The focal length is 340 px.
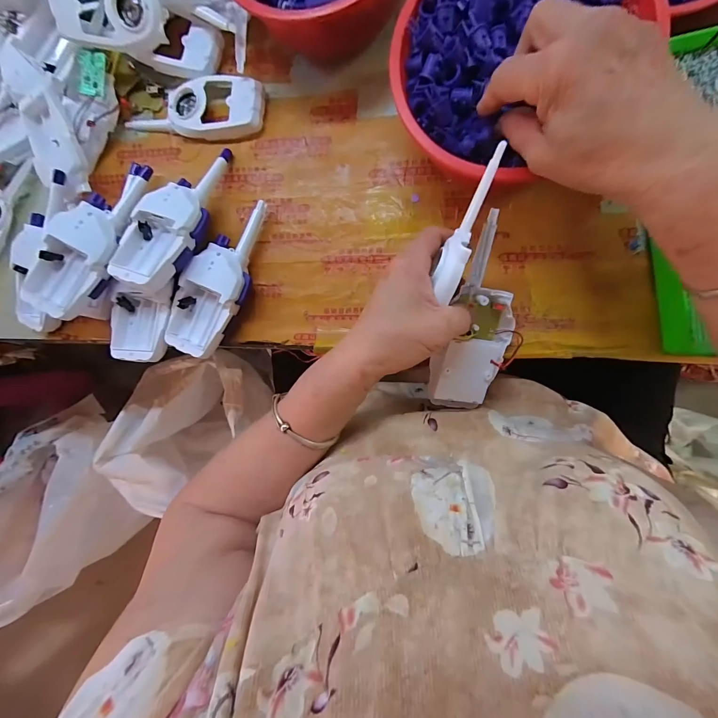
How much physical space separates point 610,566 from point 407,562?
0.308ft

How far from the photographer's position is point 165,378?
1.940 feet

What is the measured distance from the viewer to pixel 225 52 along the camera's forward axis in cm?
36.0

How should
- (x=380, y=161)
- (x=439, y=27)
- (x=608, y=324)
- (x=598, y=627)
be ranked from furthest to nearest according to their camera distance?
(x=380, y=161), (x=608, y=324), (x=439, y=27), (x=598, y=627)

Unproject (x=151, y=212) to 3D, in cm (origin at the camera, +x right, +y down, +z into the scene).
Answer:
(-19.8, -13.9, 32.7)

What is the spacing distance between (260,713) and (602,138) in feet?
1.031

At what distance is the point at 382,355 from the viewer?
9.41 inches

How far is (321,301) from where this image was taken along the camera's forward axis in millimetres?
353

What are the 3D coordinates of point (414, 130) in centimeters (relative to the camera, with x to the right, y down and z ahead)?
(4.2, -17.3, 25.8)

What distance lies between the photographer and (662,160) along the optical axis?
177mm

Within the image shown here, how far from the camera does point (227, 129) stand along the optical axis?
1.170 feet

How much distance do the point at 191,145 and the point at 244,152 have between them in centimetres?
6.5

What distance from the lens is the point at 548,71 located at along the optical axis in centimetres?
18.4

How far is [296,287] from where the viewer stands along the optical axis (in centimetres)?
35.6

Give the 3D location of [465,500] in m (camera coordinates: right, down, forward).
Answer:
(0.064, 0.085, 0.207)

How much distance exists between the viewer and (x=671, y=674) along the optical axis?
128 mm

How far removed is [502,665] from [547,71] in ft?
0.943

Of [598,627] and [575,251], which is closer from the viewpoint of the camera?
[598,627]

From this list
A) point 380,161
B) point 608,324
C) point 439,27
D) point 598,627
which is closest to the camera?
point 598,627

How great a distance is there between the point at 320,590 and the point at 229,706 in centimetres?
5.1

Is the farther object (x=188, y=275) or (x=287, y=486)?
(x=188, y=275)

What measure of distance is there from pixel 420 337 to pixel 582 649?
173 millimetres

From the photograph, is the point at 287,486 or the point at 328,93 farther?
the point at 328,93
